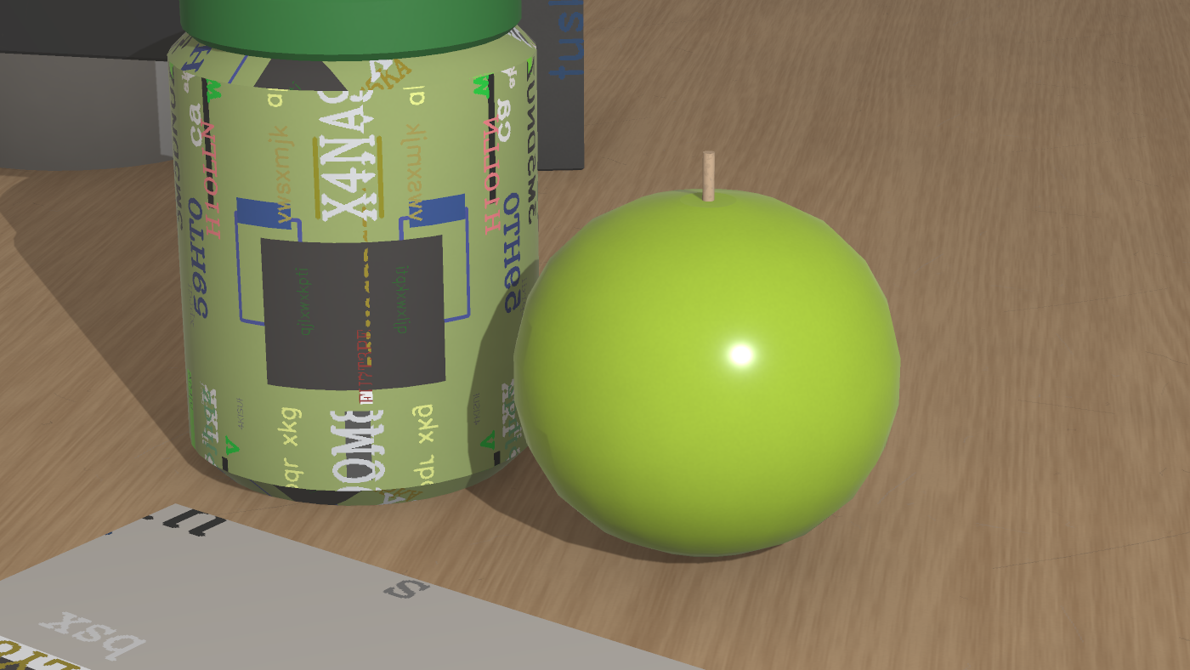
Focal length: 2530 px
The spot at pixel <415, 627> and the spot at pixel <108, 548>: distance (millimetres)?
65 millimetres.
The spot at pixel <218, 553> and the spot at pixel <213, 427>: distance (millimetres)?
128 millimetres.
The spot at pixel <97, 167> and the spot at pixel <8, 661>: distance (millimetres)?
452 millimetres.
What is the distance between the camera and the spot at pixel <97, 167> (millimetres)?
837 millimetres.
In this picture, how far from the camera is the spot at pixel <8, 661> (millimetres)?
403 millimetres.
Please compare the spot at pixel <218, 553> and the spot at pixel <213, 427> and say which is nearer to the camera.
The spot at pixel <218, 553>.
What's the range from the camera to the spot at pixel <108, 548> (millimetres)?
445 millimetres.
